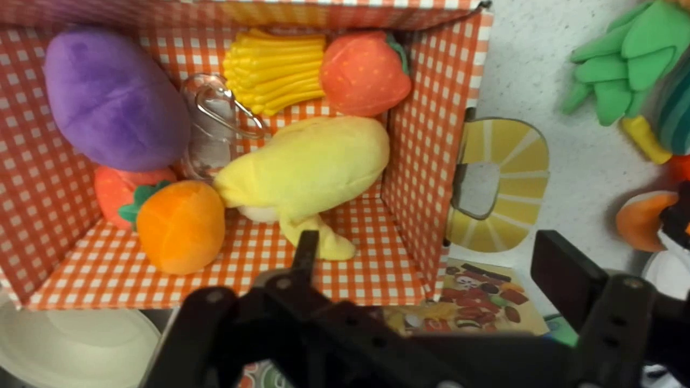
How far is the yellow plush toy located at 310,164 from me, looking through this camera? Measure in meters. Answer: around 0.242 meters
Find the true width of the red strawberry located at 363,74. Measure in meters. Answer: around 0.048 meters
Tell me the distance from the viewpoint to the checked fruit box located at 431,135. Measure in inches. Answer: around 8.9 inches
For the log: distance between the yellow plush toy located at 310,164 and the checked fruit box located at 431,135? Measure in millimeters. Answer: around 74 millimeters
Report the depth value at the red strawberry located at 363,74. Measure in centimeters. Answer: around 22.1 centimeters
